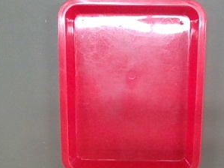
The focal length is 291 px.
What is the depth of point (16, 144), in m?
0.583
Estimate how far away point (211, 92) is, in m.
0.560
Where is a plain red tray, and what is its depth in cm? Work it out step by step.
Pixel: (131, 88)
Opposite edges: (59, 87), (204, 88)
Apparent size = √((204 − 59)² + (88 − 87)²) = 145 px
Physical size ≈ 26.7 cm
Depth = focal length × physical size ÷ apparent size = 291 × 26.7 ÷ 145 = 53.6 cm
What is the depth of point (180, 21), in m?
0.542
